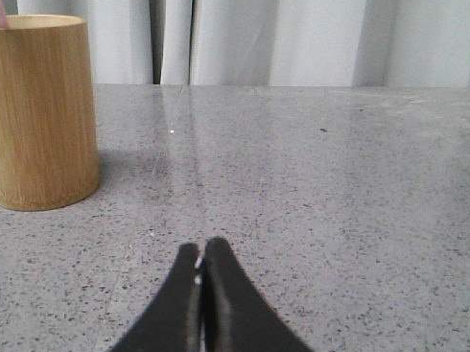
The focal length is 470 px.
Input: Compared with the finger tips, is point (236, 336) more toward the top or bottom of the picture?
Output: Point (236, 336) is closer to the bottom edge than the finger tips.
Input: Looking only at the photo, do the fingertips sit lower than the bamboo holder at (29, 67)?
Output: Yes.
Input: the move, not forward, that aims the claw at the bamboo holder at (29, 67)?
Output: Correction is 11.4 cm to the left and 1.2 cm up.
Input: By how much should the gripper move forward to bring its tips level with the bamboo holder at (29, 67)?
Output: Approximately 20.1 cm.
